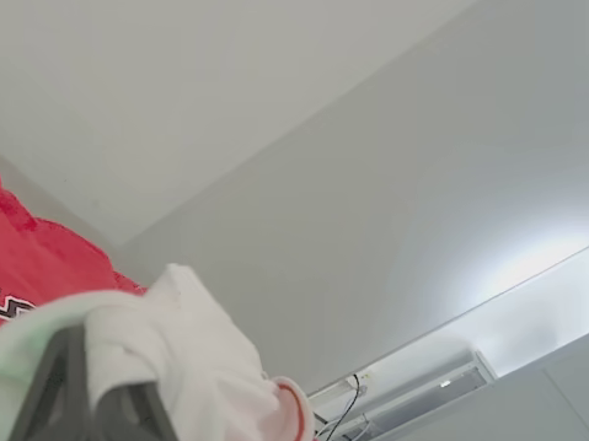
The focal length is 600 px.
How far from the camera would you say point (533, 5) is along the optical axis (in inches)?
35.18

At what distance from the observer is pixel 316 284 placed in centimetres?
116.6

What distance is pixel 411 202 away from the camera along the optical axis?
3.563 ft

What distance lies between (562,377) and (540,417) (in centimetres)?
11.5

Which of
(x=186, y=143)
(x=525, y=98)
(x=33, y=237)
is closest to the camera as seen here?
(x=33, y=237)

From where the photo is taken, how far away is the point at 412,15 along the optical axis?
82.2cm

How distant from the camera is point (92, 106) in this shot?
696 millimetres

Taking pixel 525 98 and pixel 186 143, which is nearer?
pixel 186 143

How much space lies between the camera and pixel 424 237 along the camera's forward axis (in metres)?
1.178

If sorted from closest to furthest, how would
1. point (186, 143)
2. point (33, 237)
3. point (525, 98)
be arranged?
point (33, 237) → point (186, 143) → point (525, 98)

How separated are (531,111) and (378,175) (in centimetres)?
23.2

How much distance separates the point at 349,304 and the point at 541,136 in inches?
17.07

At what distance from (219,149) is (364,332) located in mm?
674

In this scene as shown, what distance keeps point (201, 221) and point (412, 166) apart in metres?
0.337

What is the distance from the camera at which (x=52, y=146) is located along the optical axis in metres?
0.708

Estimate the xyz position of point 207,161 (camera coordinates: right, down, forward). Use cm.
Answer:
(-11.8, -8.3, 84.5)

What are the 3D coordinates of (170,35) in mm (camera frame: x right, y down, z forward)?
(-136, -208, 683)

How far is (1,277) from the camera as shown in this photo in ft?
1.042

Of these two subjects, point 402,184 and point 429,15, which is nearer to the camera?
point 429,15

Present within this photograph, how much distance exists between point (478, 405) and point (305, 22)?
127.0 centimetres

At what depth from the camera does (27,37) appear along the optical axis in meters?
0.598

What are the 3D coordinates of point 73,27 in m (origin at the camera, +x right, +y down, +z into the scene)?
(-0.228, -0.208, 0.619)
